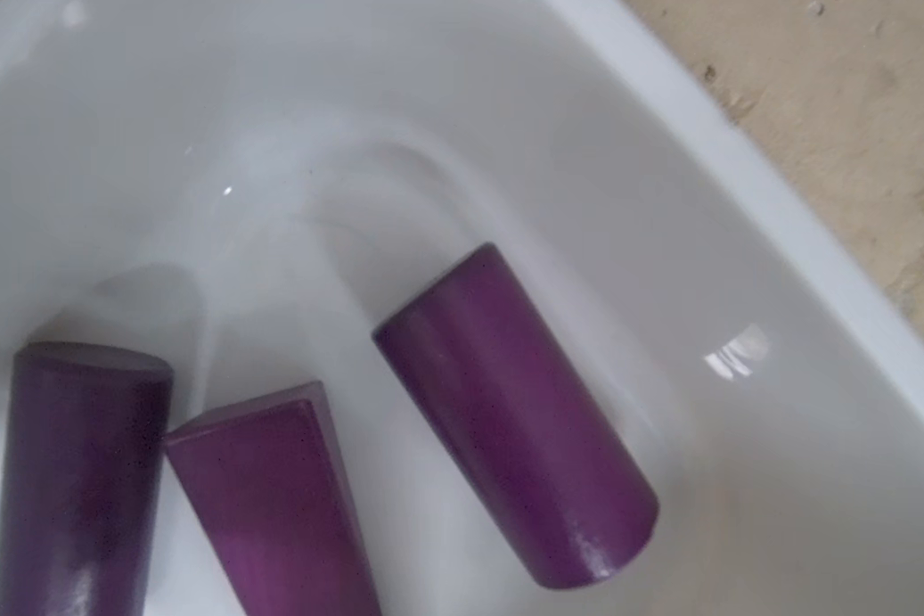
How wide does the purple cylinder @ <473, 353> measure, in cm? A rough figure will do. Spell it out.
Three centimetres.
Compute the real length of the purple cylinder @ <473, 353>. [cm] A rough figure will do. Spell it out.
Six centimetres.
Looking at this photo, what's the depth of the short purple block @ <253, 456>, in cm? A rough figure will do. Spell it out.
Twelve centimetres.
